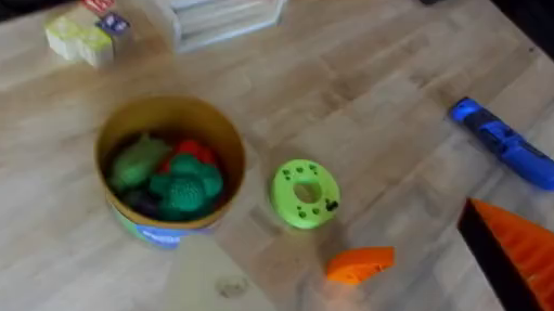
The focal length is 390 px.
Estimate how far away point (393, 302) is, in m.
0.478
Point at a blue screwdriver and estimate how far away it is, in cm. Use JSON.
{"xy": [528, 162], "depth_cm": 61.4}
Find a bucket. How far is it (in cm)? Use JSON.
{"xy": [179, 118], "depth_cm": 41.5}
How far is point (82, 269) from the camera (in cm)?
39.3
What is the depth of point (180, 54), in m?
0.542
